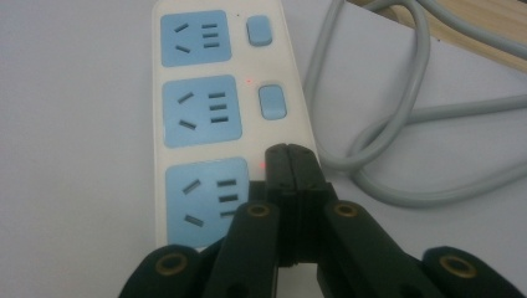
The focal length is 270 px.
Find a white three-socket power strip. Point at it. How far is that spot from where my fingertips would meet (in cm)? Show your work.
Where the fingertips would meet: pixel (284, 164), depth ≈ 11.2 cm
White three-socket power strip: pixel (218, 124), depth ≈ 12.2 cm
Ahead = object depth − fingertip depth = 12.2 − 11.2 = 1.0 cm
Right of the fingertips ≈ -2.9 cm
Down from the fingertips ≈ -1.7 cm
Distance = √(ahead² + right² + down²) = √(1.0² + (-2.9)² + (-1.7)²) = 3.5 cm
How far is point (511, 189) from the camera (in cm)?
14.6
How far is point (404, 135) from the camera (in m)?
0.15
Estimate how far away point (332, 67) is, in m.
0.17
